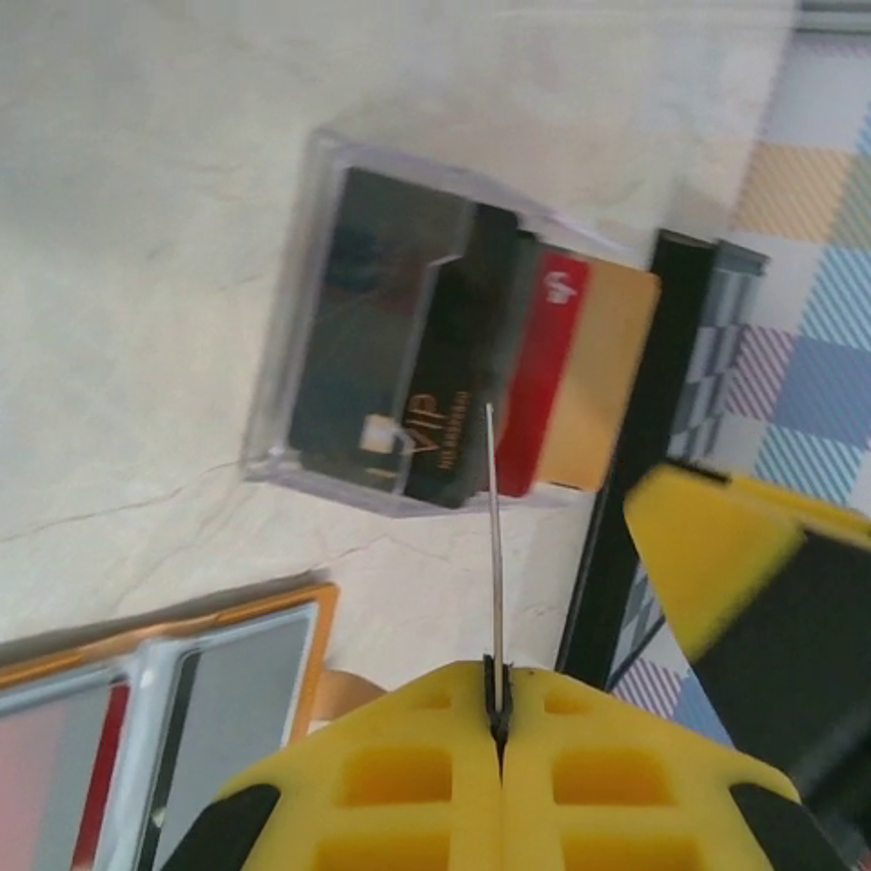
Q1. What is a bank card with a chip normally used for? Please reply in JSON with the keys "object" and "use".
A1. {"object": "bank card", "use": "paying for things"}

Q2. does the tool need to go right to center on the unplaced credit cards near (418, 345)
A2. No.

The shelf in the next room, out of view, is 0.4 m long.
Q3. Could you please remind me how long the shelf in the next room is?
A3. It is 0.4 m long.

Q4. depth of the unplaced credit cards near (418, 345)
Say it as you would aloud.
A4. Twenty-one centimetres.

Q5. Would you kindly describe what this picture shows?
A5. A yellow and black gripper is over a pale marbled surface with a clear plastic holder of cards, an open orange-edged case at the lower left, and a checked cloth on the right.

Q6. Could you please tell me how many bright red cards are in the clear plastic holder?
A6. There is one bright red card in the clear holder.

